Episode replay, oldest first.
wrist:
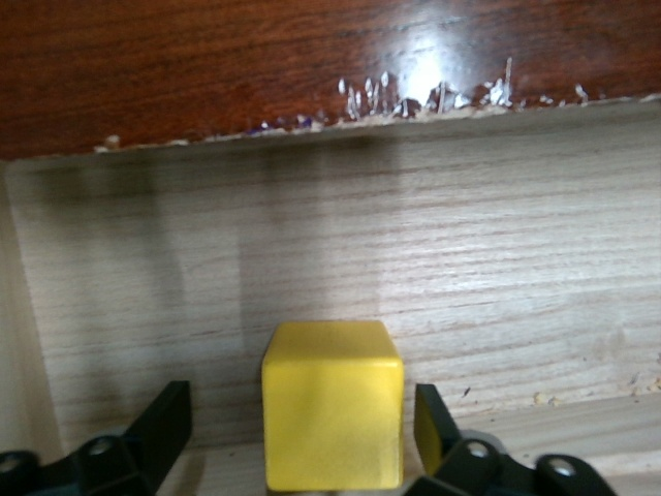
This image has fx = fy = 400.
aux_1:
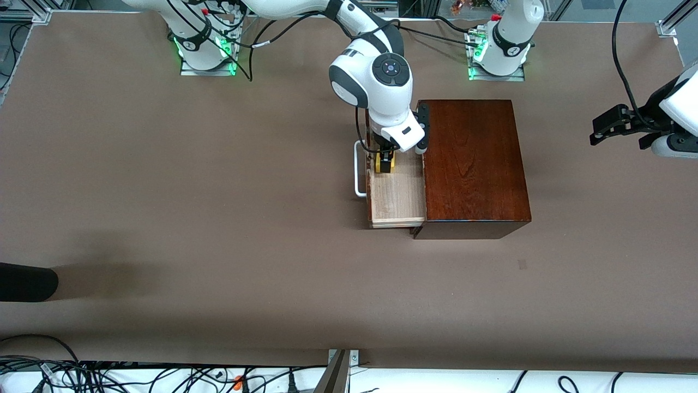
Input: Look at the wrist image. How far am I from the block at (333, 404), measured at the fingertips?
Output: My estimate: 0.028 m.
